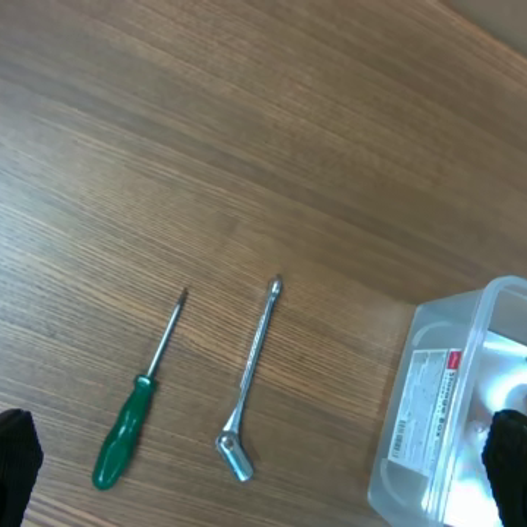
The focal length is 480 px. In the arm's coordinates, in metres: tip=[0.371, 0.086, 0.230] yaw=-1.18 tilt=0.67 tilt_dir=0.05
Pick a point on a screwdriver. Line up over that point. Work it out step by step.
Screwdriver: at (116, 453)
Where the gripper would land: (172, 368)
Gap right in the picture: about -0.034 m
Gap up in the picture: about -0.052 m
Picture right, in the arm's axes = (cos(yaw), sin(yaw)) = (cos(-1.18), sin(-1.18)) = (0.381, -0.925)
Picture up, in the arm's axes = (-sin(yaw), cos(yaw)) = (0.925, 0.381)
Move = gap right * picture right + gap up * picture up = -0.034 * (0.381, -0.925) + (-0.052) * (0.925, 0.381) = (-0.061, 0.012) m
New position = tip + move = (0.371, 0.086) + (-0.061, 0.012) = (0.310, 0.098) m
Distance to move = sqrt((-0.061)^2 + 0.012^2) = 0.062 m
Lined up before the move (within 0.02 m)? 0.062 >= 0.02, so no
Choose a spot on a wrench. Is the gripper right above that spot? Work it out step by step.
Wrench: at (227, 439)
Where the gripper would land: (172, 368)
Gap right in the picture: about 0.039 m
Gap up in the picture: about -0.047 m
Picture right, in the arm's axes = (cos(yaw), sin(yaw)) = (cos(-1.18), sin(-1.18)) = (0.381, -0.925)
Picture up, in the arm's axes = (-sin(yaw), cos(yaw)) = (0.925, 0.381)
Move = gap right * picture right + gap up * picture up = 0.039 * (0.381, -0.925) + (-0.047) * (0.925, 0.381) = (-0.029, -0.054) m
New position = tip + move = (0.371, 0.086) + (-0.029, -0.054) = (0.342, 0.032) m
Distance to move = sqrt((-0.029)^2 + (-0.054)^2) = 0.061 m
Lined up (within 0.02 m)? 0.061 >= 0.02, so no
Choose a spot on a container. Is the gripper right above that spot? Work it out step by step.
Container: at (445, 432)
Where the gripper would land: (172, 368)
Gap right in the picture: about 0.152 m
Gap up in the picture: about -0.032 m
Picture right, in the arm's axes = (cos(yaw), sin(yaw)) = (cos(-1.18), sin(-1.18)) = (0.381, -0.925)
Picture up, in the arm's axes = (-sin(yaw), cos(yaw)) = (0.925, 0.381)
Move = gap right * picture right + gap up * picture up = 0.152 * (0.381, -0.925) + (-0.032) * (0.925, 0.381) = (0.028, -0.153) m
New position = tip + move = (0.371, 0.086) + (0.028, -0.153) = (0.399, -0.067) m
Distance to move = sqrt(0.028^2 + (-0.153)^2) = 0.156 m
Lined up (within 0.02 m)? 0.156 >= 0.02, so no
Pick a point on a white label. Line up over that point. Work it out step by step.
White label: at (413, 448)
Where the gripper would land: (172, 368)
Gap right in the picture: about 0.151 m
Gap up in the picture: about -0.048 m
Picture right, in the arm's axes = (cos(yaw), sin(yaw)) = (cos(-1.18), sin(-1.18)) = (0.381, -0.925)
Picture up, in the arm's axes = (-sin(yaw), cos(yaw)) = (0.925, 0.381)
Move = gap right * picture right + gap up * picture up = 0.151 * (0.381, -0.925) + (-0.048) * (0.925, 0.381) = (0.013, -0.158) m
New position = tip + move = (0.371, 0.086) + (0.013, -0.158) = (0.384, -0.072) m
Distance to move = sqrt(0.013^2 + (-0.158)^2) = 0.159 m
Lined up before the move (within 0.02 m)? 0.159 >= 0.02, so no
